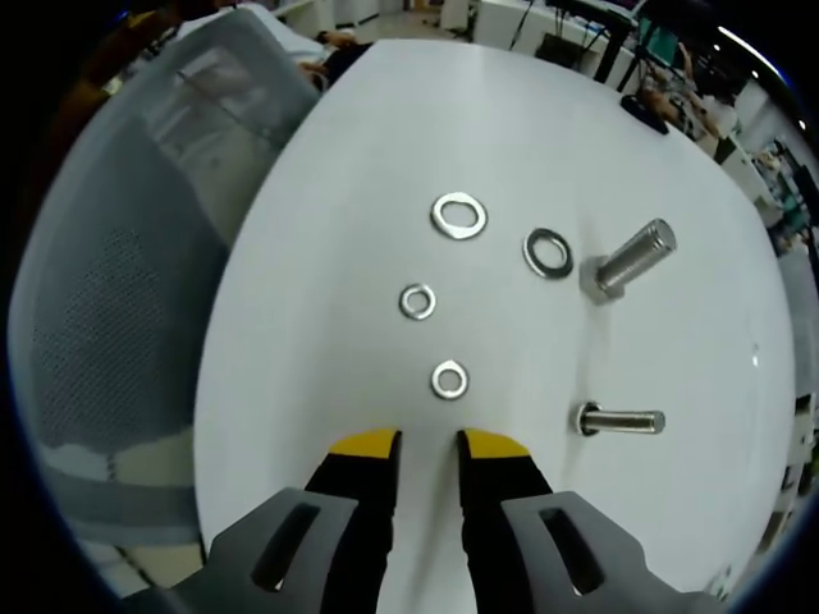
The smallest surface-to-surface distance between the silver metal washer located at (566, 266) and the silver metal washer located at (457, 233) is 2.5 cm.
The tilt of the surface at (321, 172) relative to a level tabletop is 0 deg.
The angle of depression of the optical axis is 72 deg.
